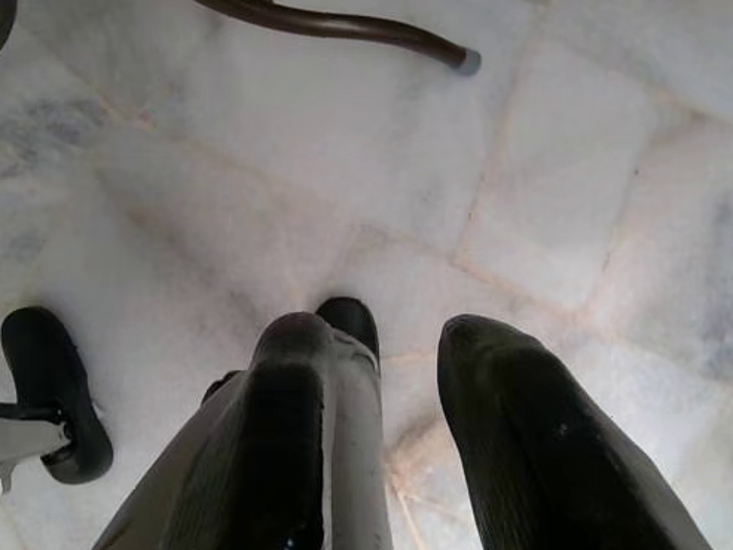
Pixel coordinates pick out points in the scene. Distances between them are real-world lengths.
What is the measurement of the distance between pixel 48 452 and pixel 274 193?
34.4 centimetres

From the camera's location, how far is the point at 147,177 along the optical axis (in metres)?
0.653

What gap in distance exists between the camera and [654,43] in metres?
0.668

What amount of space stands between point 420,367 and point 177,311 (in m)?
0.269

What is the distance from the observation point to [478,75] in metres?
0.663

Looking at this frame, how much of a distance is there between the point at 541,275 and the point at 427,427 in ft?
0.655

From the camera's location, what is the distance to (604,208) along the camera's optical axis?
2.138 ft

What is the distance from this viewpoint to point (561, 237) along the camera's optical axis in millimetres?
648

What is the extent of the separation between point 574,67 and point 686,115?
4.99 inches

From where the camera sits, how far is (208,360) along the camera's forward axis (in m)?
0.638

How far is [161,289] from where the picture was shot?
2.112ft

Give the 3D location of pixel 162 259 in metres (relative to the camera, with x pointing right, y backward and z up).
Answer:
(-0.224, -0.646, 0.017)

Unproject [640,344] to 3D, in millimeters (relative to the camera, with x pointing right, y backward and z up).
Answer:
(284, -641, -73)

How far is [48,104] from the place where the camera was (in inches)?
25.91

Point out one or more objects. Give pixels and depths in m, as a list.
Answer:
- tiled floor [593, 150]: 0.657 m
